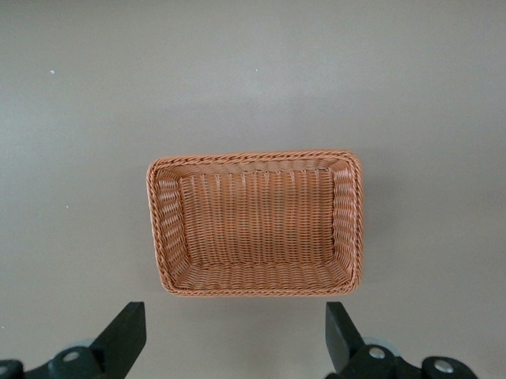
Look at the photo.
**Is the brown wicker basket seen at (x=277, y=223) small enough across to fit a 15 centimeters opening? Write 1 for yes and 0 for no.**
0

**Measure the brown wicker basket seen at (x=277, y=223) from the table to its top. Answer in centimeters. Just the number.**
6

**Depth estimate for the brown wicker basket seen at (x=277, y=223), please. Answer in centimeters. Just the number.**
55

